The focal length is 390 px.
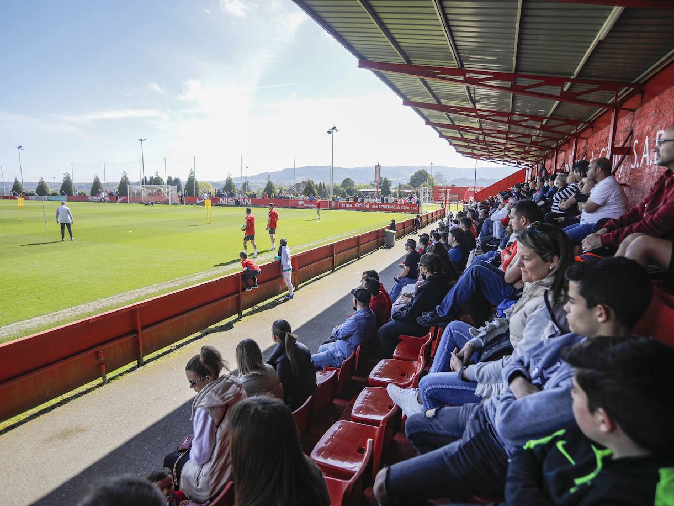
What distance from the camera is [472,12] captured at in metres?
6.24

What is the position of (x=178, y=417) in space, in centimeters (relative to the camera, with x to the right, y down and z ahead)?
(-197, 204, 475)

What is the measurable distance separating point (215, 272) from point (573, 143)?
1523cm

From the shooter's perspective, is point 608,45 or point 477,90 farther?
point 477,90

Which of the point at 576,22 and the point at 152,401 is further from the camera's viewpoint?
the point at 576,22

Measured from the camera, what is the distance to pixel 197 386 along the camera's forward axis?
3230 mm

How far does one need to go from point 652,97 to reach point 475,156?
27178mm

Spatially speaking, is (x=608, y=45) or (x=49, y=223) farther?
(x=49, y=223)

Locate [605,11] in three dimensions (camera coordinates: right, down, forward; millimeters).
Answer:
(3911, -3508, 5682)

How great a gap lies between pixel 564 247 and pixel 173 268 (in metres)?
12.4

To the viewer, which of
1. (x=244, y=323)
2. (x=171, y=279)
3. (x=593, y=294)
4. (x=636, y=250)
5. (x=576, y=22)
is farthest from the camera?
(x=171, y=279)

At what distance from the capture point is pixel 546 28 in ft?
21.1

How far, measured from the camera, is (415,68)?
29.8 feet

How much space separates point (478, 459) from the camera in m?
2.06

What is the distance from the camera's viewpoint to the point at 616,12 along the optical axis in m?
5.50

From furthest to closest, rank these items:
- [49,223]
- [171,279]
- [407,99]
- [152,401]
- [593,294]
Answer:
[49,223] → [407,99] → [171,279] → [152,401] → [593,294]

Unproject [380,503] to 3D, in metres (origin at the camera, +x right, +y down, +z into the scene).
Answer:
(0.25, 1.42, 2.19)

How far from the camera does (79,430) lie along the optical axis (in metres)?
4.51

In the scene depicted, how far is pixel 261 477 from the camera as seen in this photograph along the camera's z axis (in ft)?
5.27

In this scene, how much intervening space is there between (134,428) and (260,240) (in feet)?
52.3

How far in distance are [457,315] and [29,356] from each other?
5.34 m

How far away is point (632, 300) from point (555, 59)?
7.99 meters

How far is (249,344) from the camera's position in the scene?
11.2 feet
